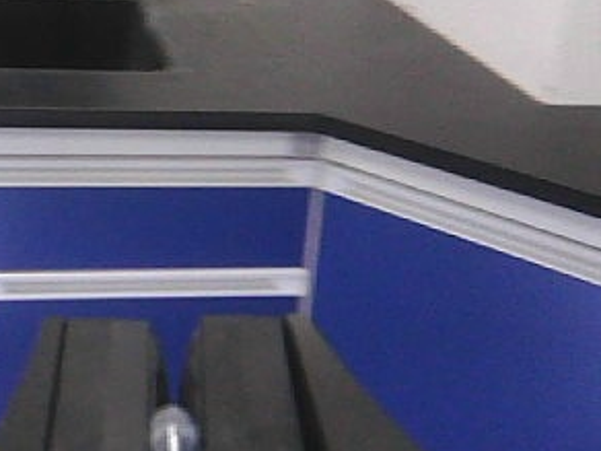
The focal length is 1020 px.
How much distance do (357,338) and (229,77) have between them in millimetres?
341

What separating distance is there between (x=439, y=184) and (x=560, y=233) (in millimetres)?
130

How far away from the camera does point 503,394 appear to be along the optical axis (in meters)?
1.12

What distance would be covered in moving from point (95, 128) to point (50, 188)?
89 mm

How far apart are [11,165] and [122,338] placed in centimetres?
101.1

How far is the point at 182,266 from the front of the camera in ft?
3.87

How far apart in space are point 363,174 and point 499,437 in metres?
0.31

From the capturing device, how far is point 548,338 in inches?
42.45

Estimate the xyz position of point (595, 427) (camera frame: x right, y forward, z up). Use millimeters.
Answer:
(286, 1076, -195)

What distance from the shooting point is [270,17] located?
1501 millimetres

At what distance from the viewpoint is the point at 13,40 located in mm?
1505

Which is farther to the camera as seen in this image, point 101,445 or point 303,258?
point 303,258

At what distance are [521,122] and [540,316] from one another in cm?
22.7

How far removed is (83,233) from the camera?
1.13 metres

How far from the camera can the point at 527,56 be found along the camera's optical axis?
127.1 cm

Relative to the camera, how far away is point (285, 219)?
1186 millimetres

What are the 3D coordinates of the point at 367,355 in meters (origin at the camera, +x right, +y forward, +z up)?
(0.075, 1.212, -0.148)

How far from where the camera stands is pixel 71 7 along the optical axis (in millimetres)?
1506

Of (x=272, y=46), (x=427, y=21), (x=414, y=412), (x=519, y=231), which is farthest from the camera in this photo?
(x=427, y=21)

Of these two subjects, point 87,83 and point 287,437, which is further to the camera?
point 87,83

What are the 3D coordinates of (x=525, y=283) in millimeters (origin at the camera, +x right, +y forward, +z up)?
(224, 1073, -56)

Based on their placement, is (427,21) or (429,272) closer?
(429,272)

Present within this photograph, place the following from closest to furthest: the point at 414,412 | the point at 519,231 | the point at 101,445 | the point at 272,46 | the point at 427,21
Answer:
the point at 101,445 < the point at 519,231 < the point at 414,412 < the point at 272,46 < the point at 427,21
